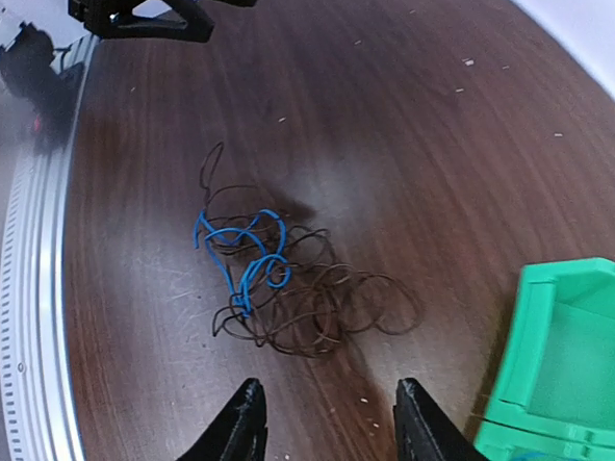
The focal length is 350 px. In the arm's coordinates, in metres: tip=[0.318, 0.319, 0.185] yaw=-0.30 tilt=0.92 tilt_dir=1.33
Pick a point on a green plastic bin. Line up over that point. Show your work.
Green plastic bin: at (574, 378)
Going straight down, the gripper lands at: (349, 391)
Error right in the image ≈ 0.188 m
Error up in the image ≈ -0.016 m, ignoring height (the point only appears above the landing spot because of the viewpoint)
Image right, in the arm's axes = (cos(yaw), sin(yaw)) = (cos(-0.30), sin(-0.30)) = (0.955, -0.296)
Image up, in the arm's axes = (-sin(yaw), cos(yaw)) = (0.296, 0.955)
Move = error right × image right + error up × image up = 0.188 × (0.955, -0.296) + (-0.016) × (0.296, 0.955) = (0.175, -0.071) m
New position = tip + move = (0.318, 0.319) + (0.175, -0.071) = (0.493, 0.248) m
Length of the move = √(0.175² + (-0.071)²) = 0.189 m
Lined up already (within 0.02 m)? 0.189 ≥ 0.02, so no
